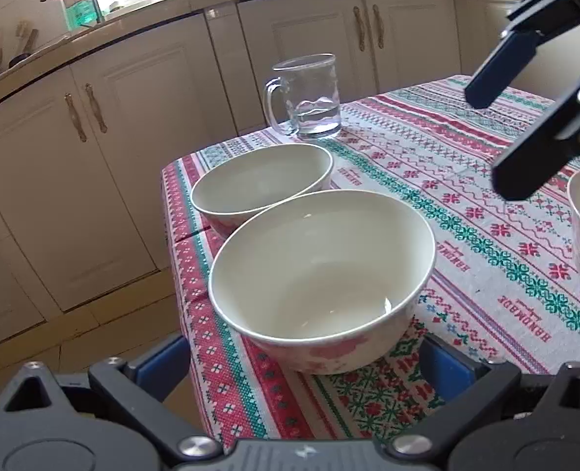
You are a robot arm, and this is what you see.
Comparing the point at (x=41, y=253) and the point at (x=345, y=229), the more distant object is the point at (x=41, y=253).
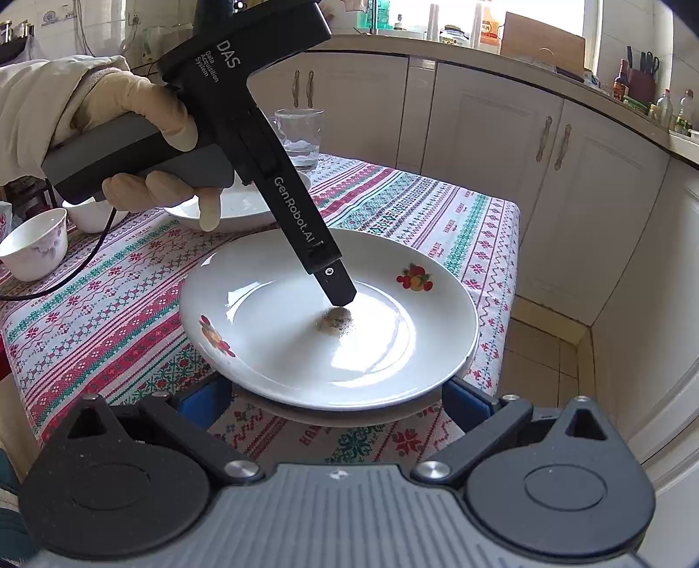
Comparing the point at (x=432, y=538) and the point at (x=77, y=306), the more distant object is the point at (x=77, y=306).
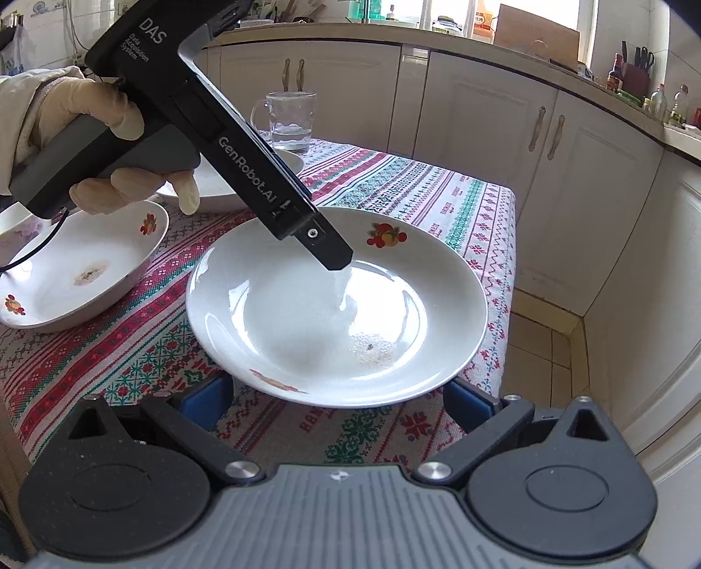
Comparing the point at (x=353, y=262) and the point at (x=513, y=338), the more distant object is the point at (x=513, y=338).
